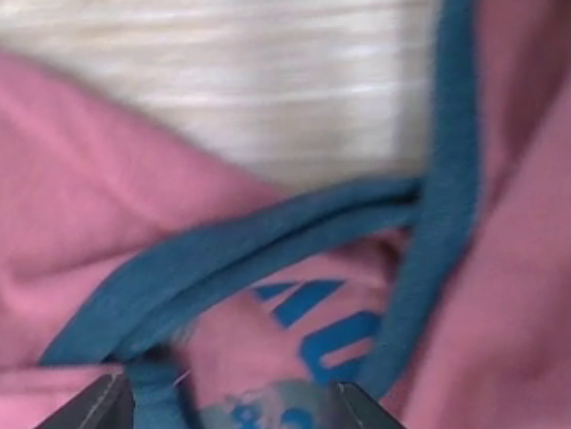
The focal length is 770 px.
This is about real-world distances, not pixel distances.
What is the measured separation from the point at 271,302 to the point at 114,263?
4.8cm

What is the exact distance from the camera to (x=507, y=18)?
18.9cm

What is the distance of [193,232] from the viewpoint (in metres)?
0.217

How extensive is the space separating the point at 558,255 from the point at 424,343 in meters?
0.041

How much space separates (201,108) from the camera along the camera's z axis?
220mm

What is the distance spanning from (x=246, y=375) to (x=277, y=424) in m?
0.018

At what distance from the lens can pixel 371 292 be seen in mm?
216

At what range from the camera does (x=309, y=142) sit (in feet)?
0.709

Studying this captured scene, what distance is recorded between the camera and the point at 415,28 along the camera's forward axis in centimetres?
20.7

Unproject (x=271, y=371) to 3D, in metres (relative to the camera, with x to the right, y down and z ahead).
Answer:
(-0.004, 0.047, 0.226)

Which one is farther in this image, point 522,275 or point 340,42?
point 340,42

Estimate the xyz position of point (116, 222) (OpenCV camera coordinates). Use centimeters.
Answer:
(-5.1, 0.3, 22.8)

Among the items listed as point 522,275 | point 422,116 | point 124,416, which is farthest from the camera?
point 422,116

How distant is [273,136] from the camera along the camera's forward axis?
217 millimetres

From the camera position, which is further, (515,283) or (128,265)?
(128,265)

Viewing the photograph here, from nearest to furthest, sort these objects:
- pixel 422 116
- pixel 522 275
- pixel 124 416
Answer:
pixel 124 416
pixel 522 275
pixel 422 116

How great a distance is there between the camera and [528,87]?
0.190m

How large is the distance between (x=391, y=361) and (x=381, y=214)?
40 mm

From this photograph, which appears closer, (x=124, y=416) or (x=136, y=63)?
(x=124, y=416)

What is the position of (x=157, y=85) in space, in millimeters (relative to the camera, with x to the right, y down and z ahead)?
(-36, -36, 221)

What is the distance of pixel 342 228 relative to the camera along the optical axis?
0.686 ft

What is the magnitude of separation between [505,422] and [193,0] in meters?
0.137

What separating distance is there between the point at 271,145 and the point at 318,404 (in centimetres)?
7.7
